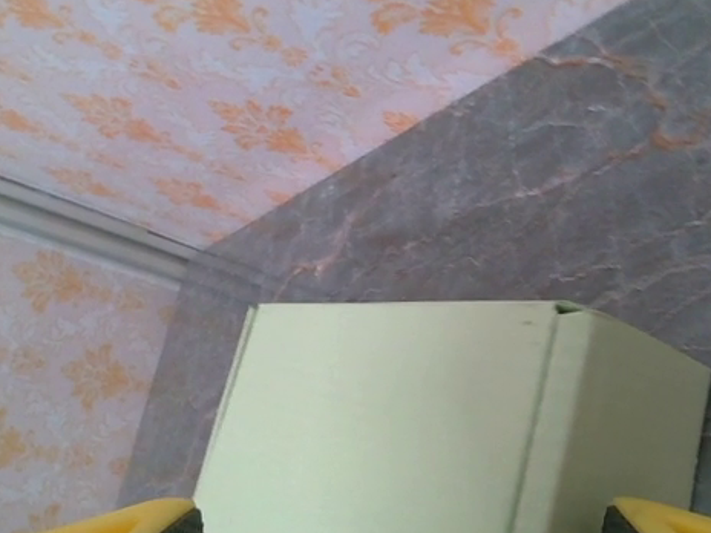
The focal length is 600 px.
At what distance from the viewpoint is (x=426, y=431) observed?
0.12 meters

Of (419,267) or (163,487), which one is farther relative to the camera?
(163,487)

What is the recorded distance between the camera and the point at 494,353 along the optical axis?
0.360ft

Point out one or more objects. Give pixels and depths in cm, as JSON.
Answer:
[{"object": "box", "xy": [408, 443], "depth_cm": 12.0}]

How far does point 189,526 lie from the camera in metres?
0.09

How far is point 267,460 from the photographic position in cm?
16.8

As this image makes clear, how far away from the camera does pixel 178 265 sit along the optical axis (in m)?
0.57

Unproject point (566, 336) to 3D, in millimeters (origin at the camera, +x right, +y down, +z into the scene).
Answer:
(35, 12, 98)

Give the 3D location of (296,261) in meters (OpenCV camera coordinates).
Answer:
(-0.030, -0.002, 0.315)

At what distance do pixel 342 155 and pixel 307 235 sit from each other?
0.151ft

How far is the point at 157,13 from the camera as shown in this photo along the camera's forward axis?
24.9 centimetres

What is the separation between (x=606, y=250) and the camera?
144 mm

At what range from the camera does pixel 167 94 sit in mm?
308

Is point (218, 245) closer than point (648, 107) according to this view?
No

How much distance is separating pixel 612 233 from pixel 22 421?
20.28 inches

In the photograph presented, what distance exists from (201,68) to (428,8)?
4.62 inches

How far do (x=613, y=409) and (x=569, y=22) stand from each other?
0.452 feet
